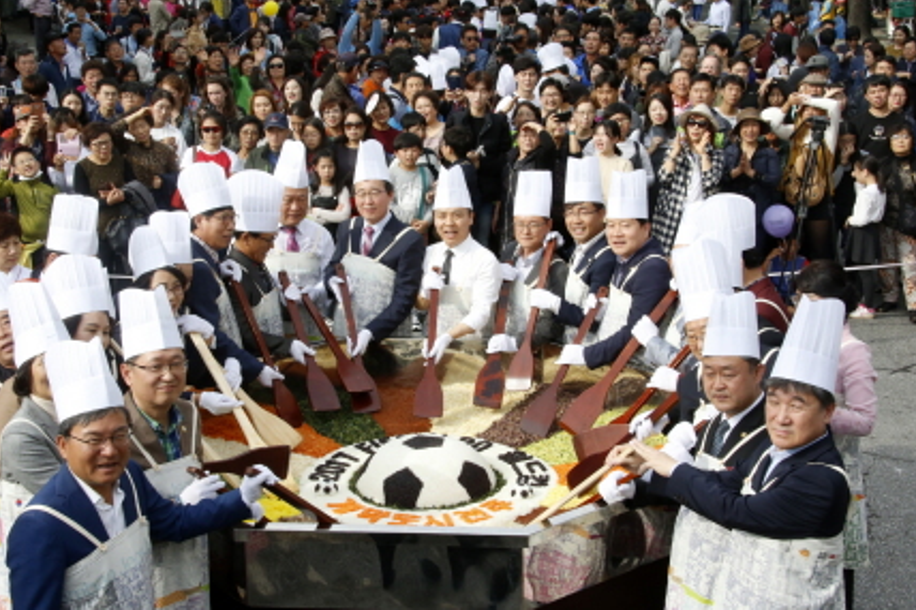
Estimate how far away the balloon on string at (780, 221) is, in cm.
784.0
